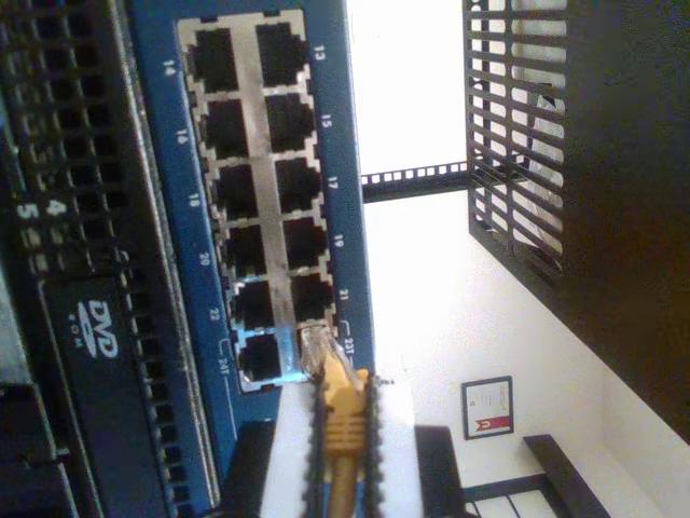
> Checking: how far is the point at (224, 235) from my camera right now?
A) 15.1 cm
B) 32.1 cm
A
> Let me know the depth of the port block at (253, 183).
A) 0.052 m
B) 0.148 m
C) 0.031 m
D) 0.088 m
B
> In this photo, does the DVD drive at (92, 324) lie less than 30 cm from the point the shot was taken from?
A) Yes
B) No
A
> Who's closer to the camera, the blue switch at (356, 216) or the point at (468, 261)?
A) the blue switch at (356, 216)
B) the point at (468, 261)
A
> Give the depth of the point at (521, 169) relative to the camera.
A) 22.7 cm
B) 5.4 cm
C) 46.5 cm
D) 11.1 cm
C
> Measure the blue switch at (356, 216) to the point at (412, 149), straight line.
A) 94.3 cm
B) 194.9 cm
A
